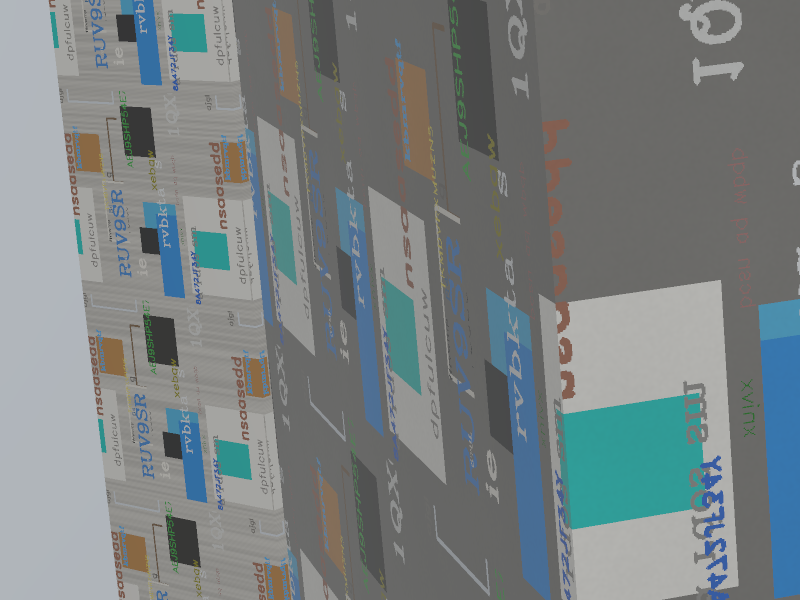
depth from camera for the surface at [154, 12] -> 0.576 m.
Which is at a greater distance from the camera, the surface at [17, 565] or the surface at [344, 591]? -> The surface at [17, 565].
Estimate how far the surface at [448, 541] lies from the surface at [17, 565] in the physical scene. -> 0.677 m.
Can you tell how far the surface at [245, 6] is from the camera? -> 0.493 m.
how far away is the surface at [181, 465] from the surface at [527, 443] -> 0.278 m.
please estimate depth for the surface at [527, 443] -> 0.339 m.
